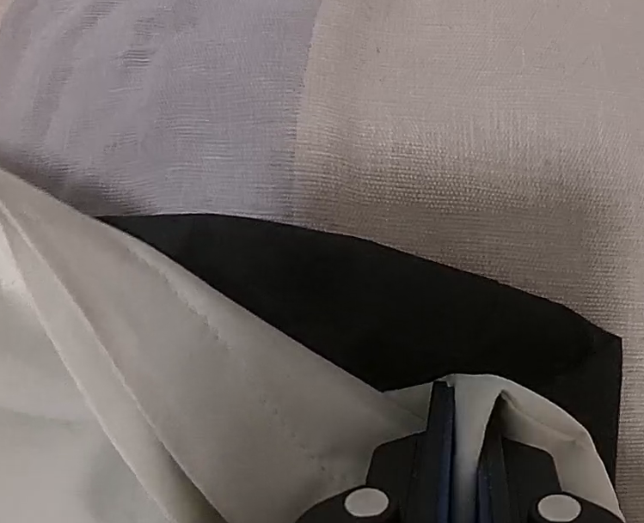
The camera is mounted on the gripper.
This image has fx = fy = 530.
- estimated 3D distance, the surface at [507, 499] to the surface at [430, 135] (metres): 0.09
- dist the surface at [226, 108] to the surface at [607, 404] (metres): 0.14
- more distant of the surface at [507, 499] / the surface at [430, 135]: surface at [430, 135]
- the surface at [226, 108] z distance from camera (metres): 0.15
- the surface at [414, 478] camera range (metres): 0.09
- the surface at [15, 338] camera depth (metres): 0.15
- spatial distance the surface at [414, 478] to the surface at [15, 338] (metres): 0.13
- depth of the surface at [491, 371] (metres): 0.13
